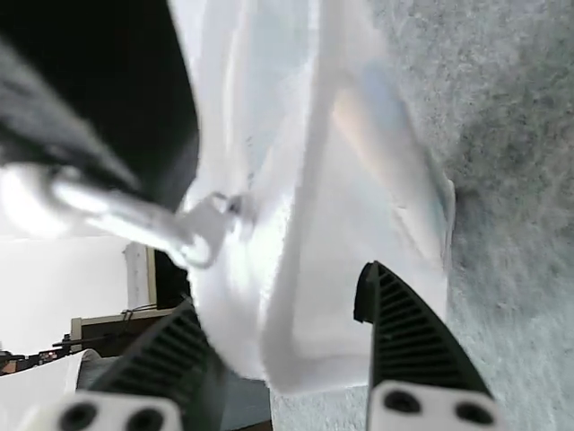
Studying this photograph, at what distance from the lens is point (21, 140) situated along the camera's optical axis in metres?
0.073

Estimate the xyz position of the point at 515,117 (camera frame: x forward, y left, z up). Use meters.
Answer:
(0.231, -0.134, 0.053)

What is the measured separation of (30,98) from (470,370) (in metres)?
0.093

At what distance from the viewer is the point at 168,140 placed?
0.088 meters

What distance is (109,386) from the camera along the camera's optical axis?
0.260ft

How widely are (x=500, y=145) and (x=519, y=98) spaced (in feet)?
0.091

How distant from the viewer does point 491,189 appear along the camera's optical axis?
0.245 m

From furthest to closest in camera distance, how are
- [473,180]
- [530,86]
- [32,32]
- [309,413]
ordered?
1. [309,413]
2. [473,180]
3. [530,86]
4. [32,32]

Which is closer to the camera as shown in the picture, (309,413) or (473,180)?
(473,180)

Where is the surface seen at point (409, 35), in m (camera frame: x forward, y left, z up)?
(0.301, -0.097, 0.129)

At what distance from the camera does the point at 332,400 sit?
39.9 centimetres

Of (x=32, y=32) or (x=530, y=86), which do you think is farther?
(x=530, y=86)

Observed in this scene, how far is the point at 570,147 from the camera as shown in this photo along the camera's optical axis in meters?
0.206

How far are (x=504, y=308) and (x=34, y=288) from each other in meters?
1.649

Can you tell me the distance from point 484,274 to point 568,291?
47 mm

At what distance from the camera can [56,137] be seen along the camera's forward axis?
73 millimetres

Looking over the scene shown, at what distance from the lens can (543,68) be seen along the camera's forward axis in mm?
217
